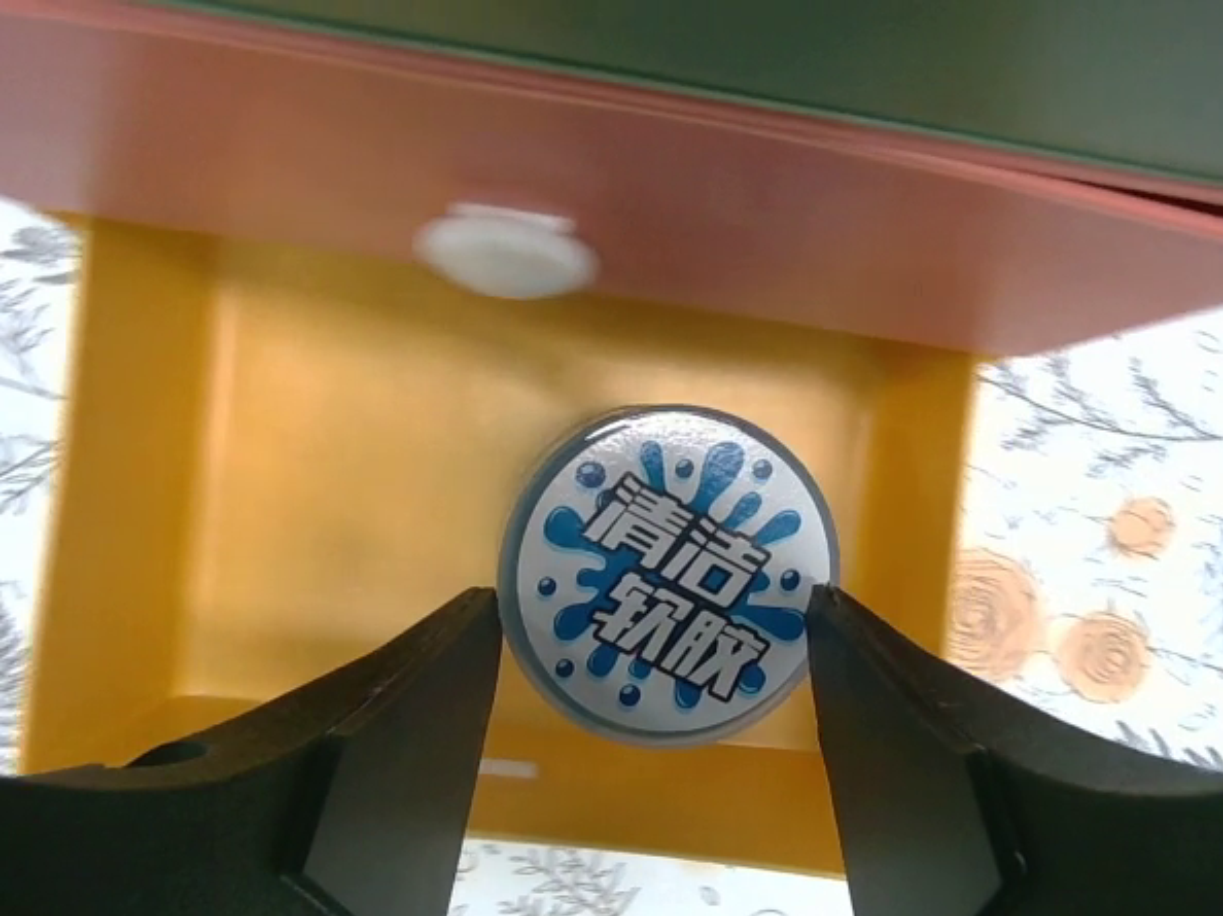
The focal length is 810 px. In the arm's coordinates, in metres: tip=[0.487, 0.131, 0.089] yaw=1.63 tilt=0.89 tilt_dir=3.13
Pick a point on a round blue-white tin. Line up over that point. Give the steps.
Round blue-white tin: pixel (670, 540)
Going straight down, the gripper lands at: (652, 607)
Offset right in the picture ≈ 0.002 m
Offset up in the picture ≈ 0.013 m
Picture right, in the arm's axes = (cos(yaw), sin(yaw)) = (cos(1.63), sin(1.63)) = (-0.059, 0.998)
Picture up, in the arm's axes = (-sin(yaw), cos(yaw)) = (-0.998, -0.059)
Move = offset right · picture right + offset up · picture up = 0.002 · (-0.059, 0.998) + 0.013 · (-0.998, -0.059) = (-0.013, 0.001) m
New position = tip + move = (0.487, 0.131) + (-0.013, 0.001) = (0.474, 0.132) m
Length of the move = √((-0.013)² + 0.001²) = 0.013 m
Lined up to begin with (within 0.02 m)? 0.013 < 0.02, so yes
